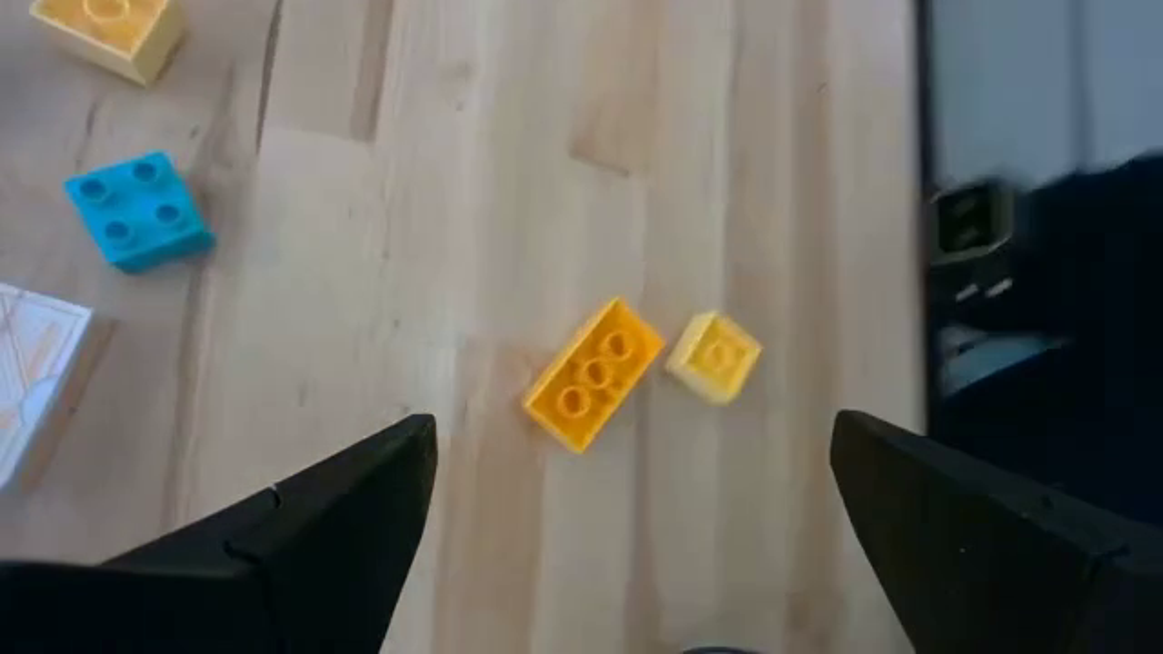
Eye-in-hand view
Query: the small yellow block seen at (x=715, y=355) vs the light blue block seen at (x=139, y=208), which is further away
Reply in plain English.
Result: I think the small yellow block.
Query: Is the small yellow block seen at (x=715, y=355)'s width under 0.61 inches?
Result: no
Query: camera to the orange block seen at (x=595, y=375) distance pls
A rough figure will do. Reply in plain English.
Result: I'd say 10 inches.
